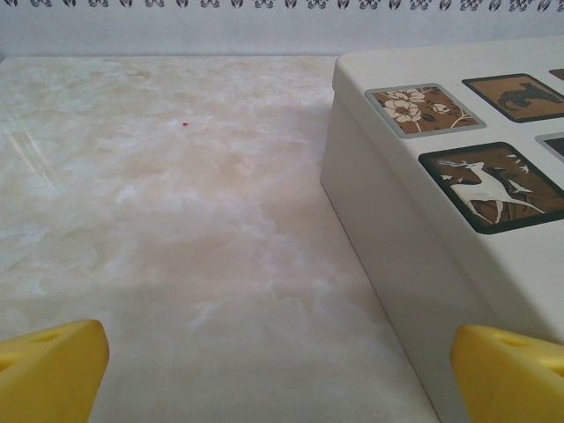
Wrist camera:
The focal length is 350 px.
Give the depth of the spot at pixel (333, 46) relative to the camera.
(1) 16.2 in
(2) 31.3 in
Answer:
(1)
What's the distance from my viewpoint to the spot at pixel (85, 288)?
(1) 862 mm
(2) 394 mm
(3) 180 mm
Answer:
(3)
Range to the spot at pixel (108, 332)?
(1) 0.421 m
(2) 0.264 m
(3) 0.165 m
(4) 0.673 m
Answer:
(3)
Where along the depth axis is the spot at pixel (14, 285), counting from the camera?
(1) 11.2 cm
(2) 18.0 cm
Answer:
(2)
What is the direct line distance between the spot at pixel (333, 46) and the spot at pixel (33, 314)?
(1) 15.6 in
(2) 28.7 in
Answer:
(1)
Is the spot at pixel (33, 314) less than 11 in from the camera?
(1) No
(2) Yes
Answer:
(2)
